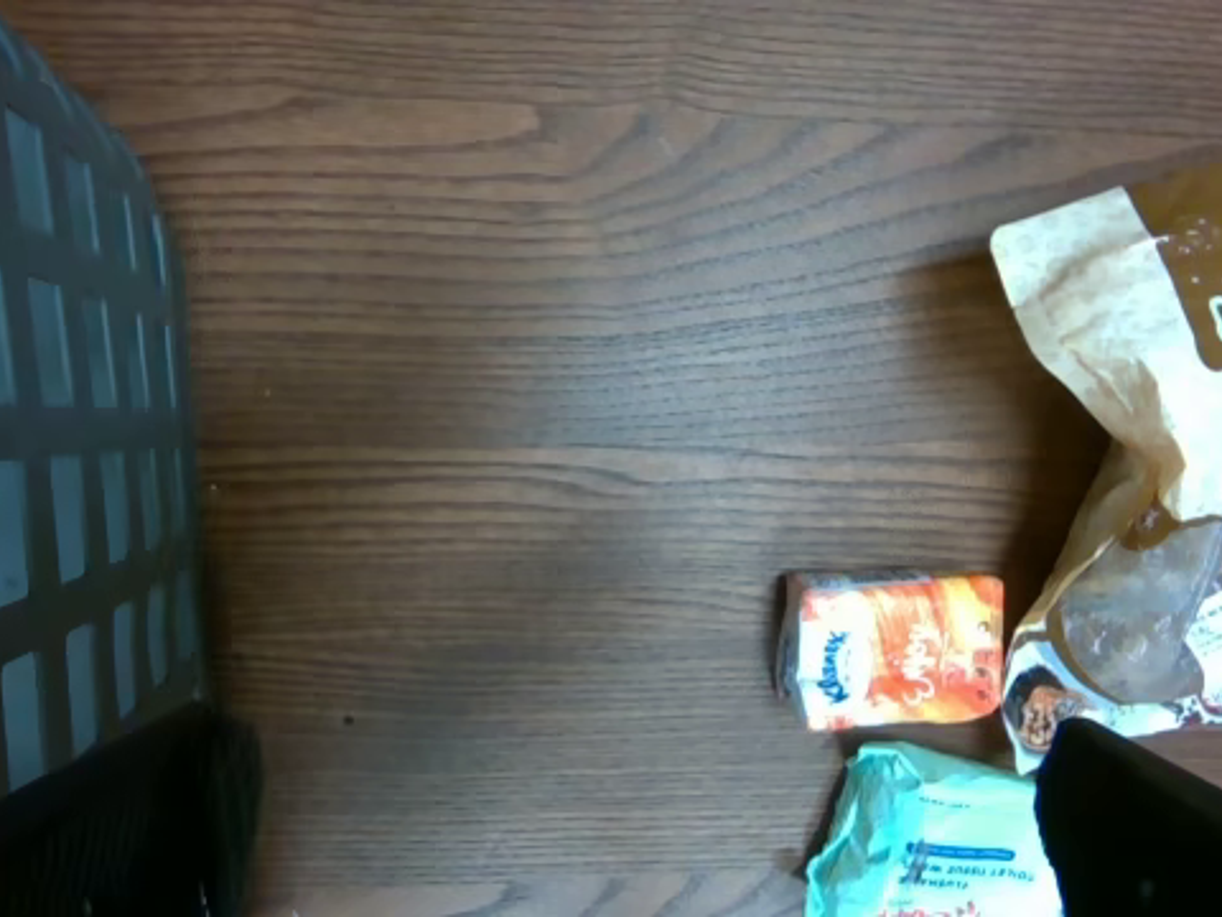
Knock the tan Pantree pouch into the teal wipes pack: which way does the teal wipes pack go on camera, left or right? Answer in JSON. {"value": "left"}
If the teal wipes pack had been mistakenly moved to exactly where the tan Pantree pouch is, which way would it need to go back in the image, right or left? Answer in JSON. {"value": "left"}
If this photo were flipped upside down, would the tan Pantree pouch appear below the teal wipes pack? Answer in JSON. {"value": "yes"}
